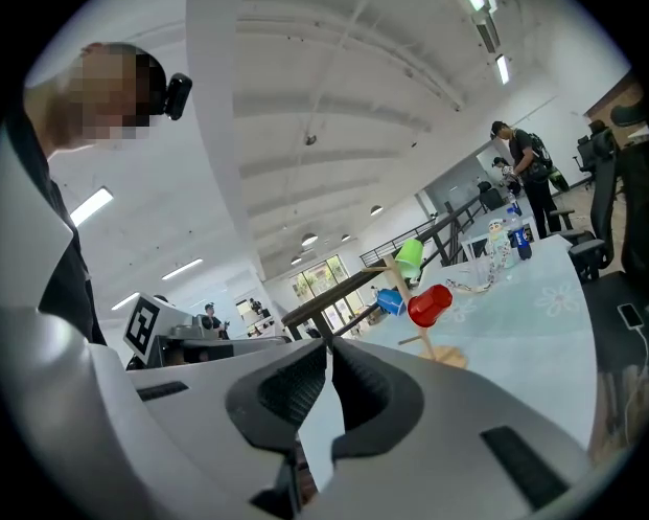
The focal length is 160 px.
Given the surface at (275,118) and the surface at (231,266), return the one farther from the camera.
surface at (231,266)

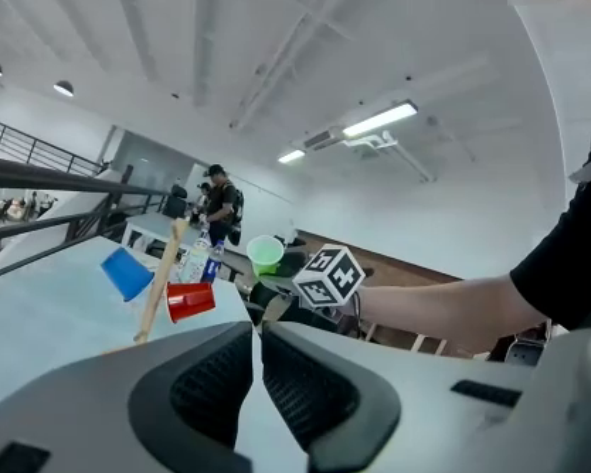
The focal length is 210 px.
Given the surface at (204,156) and the surface at (357,71), return the one farther from the camera.
surface at (204,156)

